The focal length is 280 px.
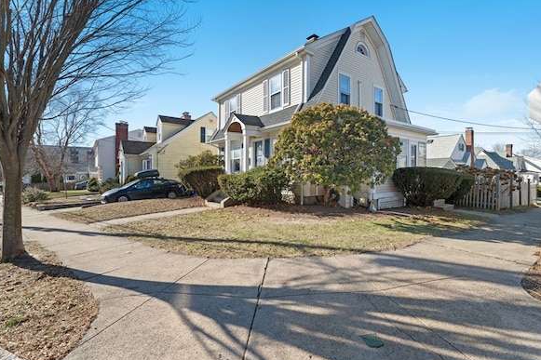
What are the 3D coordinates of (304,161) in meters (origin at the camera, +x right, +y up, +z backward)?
(1.06, 0.60, -8.93)

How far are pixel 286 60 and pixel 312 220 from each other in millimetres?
8182

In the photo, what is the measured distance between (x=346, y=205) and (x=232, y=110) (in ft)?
32.5

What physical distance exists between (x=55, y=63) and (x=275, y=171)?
7250 mm

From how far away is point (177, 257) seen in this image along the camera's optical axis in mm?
5149

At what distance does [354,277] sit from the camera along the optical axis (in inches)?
162

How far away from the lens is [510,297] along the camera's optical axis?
11.7ft

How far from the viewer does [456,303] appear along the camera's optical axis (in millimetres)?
3362

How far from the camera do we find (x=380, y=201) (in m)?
11.7

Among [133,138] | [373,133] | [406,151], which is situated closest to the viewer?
[373,133]

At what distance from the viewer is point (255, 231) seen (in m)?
7.18

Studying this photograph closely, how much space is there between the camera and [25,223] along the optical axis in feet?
30.9

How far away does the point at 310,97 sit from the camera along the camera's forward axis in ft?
40.9

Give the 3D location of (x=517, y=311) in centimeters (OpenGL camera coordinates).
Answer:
(277, -148, -321)

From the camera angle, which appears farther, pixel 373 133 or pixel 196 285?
pixel 373 133

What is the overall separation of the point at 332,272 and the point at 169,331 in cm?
253

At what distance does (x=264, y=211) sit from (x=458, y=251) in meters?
5.94

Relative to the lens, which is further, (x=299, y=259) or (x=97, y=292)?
(x=299, y=259)

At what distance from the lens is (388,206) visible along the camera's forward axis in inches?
474

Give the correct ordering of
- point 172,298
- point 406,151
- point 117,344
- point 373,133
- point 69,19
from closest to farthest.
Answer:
point 117,344 → point 172,298 → point 69,19 → point 373,133 → point 406,151

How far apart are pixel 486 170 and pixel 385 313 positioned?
42.9 ft

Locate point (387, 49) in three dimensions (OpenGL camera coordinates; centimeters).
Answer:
(634, 707, -1532)

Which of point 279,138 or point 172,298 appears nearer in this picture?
point 172,298
